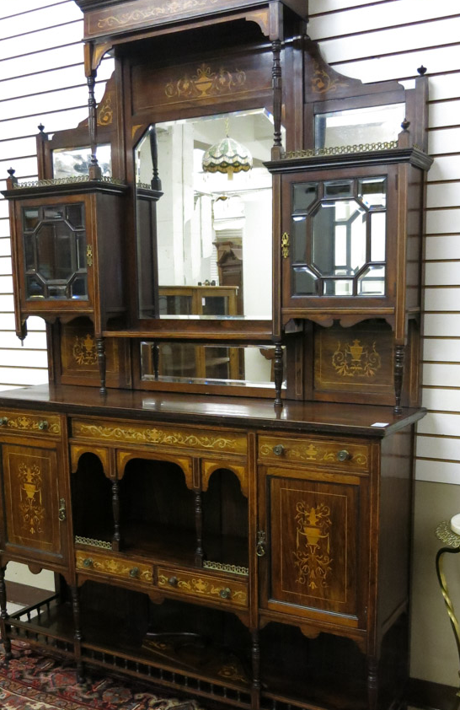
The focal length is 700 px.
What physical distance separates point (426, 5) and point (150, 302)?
5.75 ft

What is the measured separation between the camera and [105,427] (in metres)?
3.10

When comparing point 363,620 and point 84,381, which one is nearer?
point 363,620

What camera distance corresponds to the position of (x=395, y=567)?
2801 millimetres

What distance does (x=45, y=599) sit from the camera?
13.2ft

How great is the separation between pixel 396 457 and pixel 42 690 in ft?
6.45

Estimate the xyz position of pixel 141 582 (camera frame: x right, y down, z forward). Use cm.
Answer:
(-39, 100, 308)

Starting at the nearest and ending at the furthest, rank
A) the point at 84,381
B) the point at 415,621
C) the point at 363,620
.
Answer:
the point at 363,620
the point at 415,621
the point at 84,381

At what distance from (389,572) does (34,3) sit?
11.4ft

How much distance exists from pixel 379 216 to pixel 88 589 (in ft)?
8.07

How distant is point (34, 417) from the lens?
329 centimetres

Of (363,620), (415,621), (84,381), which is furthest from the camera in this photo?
(84,381)

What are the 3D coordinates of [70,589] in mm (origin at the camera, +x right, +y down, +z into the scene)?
(-841, 1235, 3690)

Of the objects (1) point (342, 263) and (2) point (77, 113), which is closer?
(1) point (342, 263)

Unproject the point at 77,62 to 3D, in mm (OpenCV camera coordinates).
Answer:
(-820, -1566, 3762)

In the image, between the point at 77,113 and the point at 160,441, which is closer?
the point at 160,441

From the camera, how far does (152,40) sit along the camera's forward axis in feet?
10.7

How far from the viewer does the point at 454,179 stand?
2832mm

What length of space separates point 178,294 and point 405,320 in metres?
1.17

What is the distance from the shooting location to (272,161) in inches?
110

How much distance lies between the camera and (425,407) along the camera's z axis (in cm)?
297

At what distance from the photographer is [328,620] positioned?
264 cm

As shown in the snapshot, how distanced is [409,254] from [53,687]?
98.9 inches
